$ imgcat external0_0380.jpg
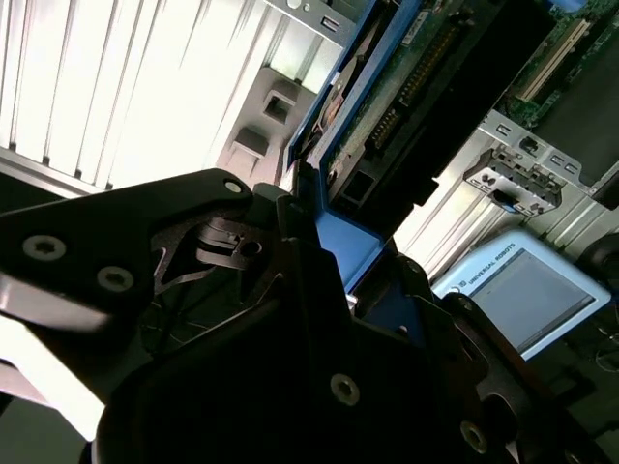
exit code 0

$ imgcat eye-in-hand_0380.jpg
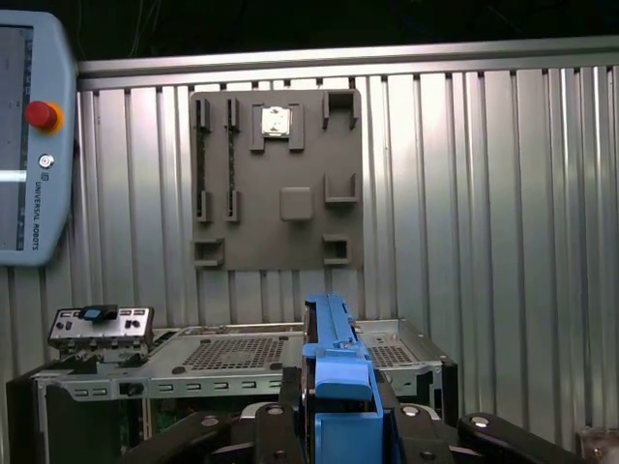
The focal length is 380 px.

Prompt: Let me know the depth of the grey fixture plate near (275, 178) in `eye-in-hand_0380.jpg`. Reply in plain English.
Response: From the look of it, the grey fixture plate near (275, 178) in `eye-in-hand_0380.jpg` is 46.3 centimetres from the camera.

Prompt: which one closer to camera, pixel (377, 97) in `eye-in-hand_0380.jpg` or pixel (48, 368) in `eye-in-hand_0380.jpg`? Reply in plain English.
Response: Measured from the camera, the closer of pixel (377, 97) in `eye-in-hand_0380.jpg` and pixel (48, 368) in `eye-in-hand_0380.jpg` is pixel (48, 368) in `eye-in-hand_0380.jpg`.

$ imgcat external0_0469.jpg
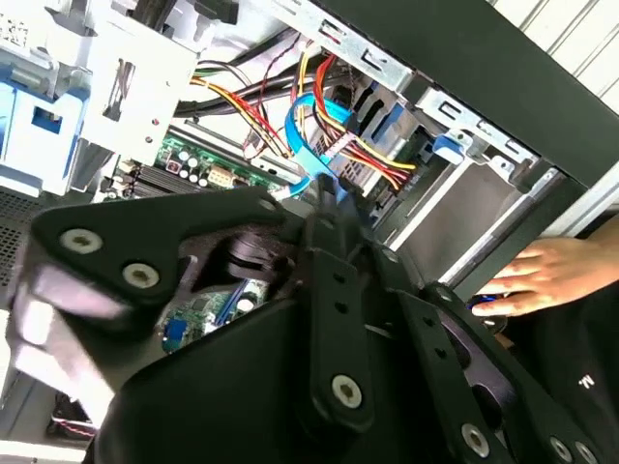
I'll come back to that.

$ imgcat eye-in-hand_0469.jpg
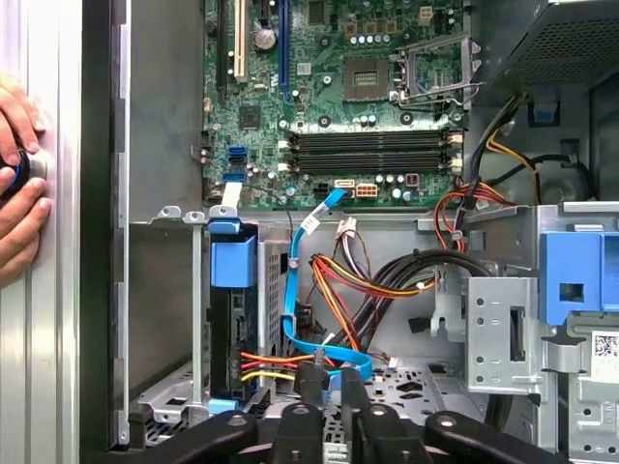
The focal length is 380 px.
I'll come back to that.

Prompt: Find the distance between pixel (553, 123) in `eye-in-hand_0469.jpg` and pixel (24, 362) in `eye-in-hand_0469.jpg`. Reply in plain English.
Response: The real-world distance between pixel (553, 123) in `eye-in-hand_0469.jpg` and pixel (24, 362) in `eye-in-hand_0469.jpg` is approximately 59.4 centimetres.

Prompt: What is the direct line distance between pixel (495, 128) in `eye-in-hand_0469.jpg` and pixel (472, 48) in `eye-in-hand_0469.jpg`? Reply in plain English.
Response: Pixel (495, 128) in `eye-in-hand_0469.jpg` and pixel (472, 48) in `eye-in-hand_0469.jpg` are 6.8 centimetres apart.

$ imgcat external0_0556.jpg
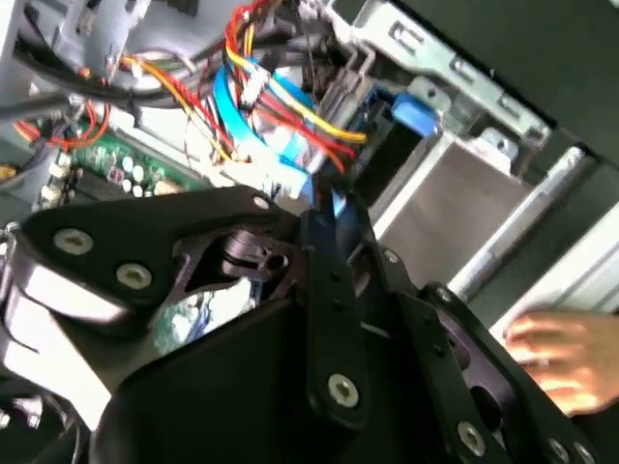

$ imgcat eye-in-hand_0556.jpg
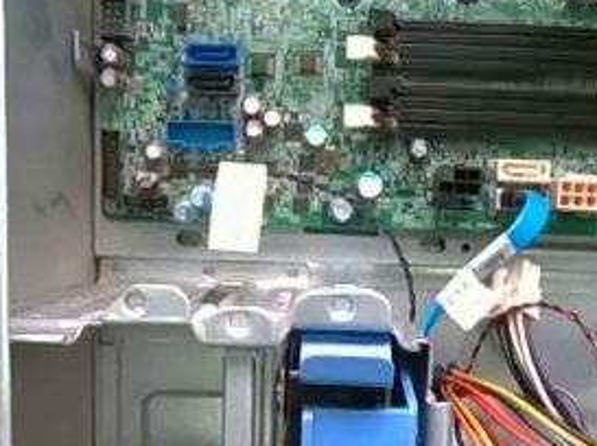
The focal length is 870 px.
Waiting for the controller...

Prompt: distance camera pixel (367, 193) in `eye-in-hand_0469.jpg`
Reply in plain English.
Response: From the look of it, pixel (367, 193) in `eye-in-hand_0469.jpg` is 34.5 centimetres from the camera.

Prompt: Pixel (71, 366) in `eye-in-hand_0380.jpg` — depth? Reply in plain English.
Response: Seen from the camera, pixel (71, 366) in `eye-in-hand_0380.jpg` lies at a depth of 33.8 centimetres.

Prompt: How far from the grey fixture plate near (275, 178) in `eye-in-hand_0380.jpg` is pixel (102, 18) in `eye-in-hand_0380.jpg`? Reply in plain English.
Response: Pixel (102, 18) in `eye-in-hand_0380.jpg` and the grey fixture plate near (275, 178) in `eye-in-hand_0380.jpg` are 130.1 centimetres apart.

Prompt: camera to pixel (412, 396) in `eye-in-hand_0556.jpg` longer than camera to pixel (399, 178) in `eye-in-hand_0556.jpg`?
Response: No.

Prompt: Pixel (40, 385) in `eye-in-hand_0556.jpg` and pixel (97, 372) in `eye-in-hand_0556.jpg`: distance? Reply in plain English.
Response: The distance from pixel (40, 385) in `eye-in-hand_0556.jpg` to pixel (97, 372) in `eye-in-hand_0556.jpg` is 6.8 centimetres.

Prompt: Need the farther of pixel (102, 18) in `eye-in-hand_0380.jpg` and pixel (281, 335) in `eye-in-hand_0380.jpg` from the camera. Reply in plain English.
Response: When pixel (102, 18) in `eye-in-hand_0380.jpg` and pixel (281, 335) in `eye-in-hand_0380.jpg` are compared by camera distance, the farther is pixel (102, 18) in `eye-in-hand_0380.jpg`.

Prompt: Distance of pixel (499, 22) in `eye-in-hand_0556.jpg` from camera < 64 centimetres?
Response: Yes.

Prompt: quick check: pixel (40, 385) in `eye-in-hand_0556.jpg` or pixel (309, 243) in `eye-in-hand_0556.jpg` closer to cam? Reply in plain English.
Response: Weighing pixel (40, 385) in `eye-in-hand_0556.jpg` against pixel (309, 243) in `eye-in-hand_0556.jpg` for camera distance, the nearer is pixel (40, 385) in `eye-in-hand_0556.jpg`.

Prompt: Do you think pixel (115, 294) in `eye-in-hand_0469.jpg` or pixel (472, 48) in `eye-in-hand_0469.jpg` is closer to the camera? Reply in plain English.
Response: Between pixel (115, 294) in `eye-in-hand_0469.jpg` and pixel (472, 48) in `eye-in-hand_0469.jpg`, the lens is nearest to pixel (115, 294) in `eye-in-hand_0469.jpg`.

